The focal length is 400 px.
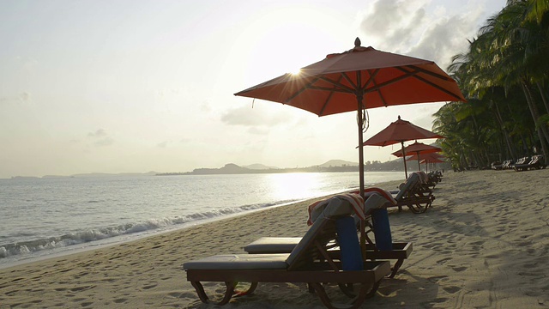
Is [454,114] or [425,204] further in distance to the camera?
[454,114]

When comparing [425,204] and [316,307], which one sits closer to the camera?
[316,307]

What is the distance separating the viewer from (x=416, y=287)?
3.97m

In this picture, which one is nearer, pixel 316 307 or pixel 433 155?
pixel 316 307

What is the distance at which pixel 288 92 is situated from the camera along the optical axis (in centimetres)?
504

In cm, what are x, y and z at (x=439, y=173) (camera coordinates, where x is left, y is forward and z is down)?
(-1143, 2762, 134)

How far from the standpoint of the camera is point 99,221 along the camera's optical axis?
22047 mm

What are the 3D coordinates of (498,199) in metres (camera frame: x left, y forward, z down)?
(-5.69, 10.12, 1.14)

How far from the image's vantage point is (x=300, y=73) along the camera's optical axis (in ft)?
12.0

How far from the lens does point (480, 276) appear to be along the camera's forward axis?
4.05m

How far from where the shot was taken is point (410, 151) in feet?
57.0

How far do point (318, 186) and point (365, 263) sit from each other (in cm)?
6184

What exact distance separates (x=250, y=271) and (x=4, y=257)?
1119 cm

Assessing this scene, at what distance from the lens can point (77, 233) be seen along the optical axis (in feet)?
51.7

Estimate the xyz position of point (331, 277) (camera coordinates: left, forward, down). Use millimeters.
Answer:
(-482, 3371, 1040)

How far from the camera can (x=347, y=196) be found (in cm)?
336

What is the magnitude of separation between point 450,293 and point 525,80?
26612 millimetres

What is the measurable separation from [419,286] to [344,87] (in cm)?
228

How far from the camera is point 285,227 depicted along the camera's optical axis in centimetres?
1077

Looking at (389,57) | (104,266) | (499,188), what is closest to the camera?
(389,57)

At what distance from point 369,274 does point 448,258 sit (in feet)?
7.16

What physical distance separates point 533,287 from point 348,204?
1.83 metres

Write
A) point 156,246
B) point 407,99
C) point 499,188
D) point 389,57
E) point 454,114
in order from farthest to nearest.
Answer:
point 454,114 → point 499,188 → point 156,246 → point 407,99 → point 389,57
